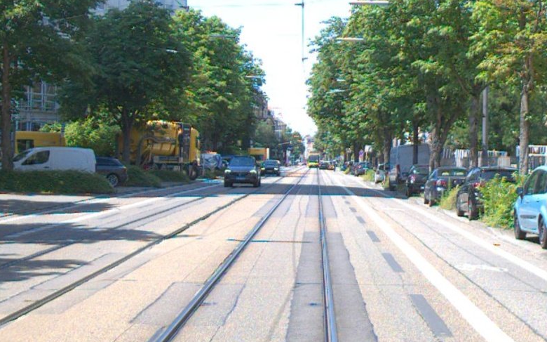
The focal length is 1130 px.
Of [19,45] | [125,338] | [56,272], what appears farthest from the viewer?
[19,45]

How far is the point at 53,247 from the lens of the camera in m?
19.5

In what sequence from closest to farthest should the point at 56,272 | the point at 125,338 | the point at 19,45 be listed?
the point at 125,338
the point at 56,272
the point at 19,45

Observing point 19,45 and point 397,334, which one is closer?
point 397,334

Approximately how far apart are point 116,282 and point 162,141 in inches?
2438

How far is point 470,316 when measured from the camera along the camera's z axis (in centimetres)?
1150

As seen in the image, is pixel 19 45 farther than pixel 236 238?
Yes

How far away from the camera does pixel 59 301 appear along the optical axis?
490 inches

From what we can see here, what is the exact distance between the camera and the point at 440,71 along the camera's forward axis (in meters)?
37.9

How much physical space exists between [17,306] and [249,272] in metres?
4.52

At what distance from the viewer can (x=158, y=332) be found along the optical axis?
402 inches

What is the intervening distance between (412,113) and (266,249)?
124 ft

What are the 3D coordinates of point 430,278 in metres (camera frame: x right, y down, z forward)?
(2.12, 1.37, 15.17)

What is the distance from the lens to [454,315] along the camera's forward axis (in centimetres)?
1155

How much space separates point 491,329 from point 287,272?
18.0 ft

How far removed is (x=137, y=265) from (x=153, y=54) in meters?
54.1

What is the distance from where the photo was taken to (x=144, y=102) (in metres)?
70.0

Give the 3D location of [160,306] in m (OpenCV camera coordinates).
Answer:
(-1.18, 1.35, 12.02)

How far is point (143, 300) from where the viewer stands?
12.3 metres

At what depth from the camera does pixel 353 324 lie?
10729 millimetres

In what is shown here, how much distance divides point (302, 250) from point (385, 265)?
3.01 meters

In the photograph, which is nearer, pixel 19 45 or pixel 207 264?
pixel 207 264

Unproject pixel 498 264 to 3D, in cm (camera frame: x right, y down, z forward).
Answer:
(356, 141, 1781)
